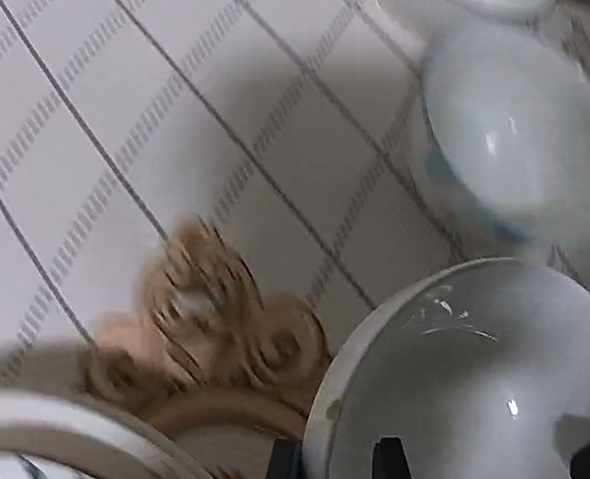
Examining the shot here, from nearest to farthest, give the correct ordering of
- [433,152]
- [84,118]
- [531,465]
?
[531,465], [433,152], [84,118]

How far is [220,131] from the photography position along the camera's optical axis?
246 millimetres

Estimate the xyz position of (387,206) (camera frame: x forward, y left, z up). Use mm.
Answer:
(249, -46, 17)

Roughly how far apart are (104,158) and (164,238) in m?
0.05

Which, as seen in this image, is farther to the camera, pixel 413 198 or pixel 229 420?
pixel 413 198

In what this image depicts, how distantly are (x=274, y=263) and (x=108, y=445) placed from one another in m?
0.11

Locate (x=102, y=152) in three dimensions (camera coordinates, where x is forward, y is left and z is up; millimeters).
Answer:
(234, 95, 46)

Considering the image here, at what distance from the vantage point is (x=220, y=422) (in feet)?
0.69

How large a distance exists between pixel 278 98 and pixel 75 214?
0.12m

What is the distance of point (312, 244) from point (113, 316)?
99 mm

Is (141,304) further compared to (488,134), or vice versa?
(488,134)

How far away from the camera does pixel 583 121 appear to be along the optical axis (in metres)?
0.22

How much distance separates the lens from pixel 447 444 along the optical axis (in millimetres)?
154

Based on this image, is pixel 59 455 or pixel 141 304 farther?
pixel 141 304

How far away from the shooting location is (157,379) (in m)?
0.21

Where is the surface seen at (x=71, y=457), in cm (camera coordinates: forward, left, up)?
(15.9, 8.5, -7.7)

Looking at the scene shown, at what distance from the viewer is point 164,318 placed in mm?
219

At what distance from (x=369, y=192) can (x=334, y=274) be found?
0.05 metres

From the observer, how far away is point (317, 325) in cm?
22.9

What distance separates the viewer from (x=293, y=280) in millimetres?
232

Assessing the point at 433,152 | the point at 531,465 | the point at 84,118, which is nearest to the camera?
the point at 531,465

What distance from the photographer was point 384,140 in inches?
10.18

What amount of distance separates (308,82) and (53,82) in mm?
138
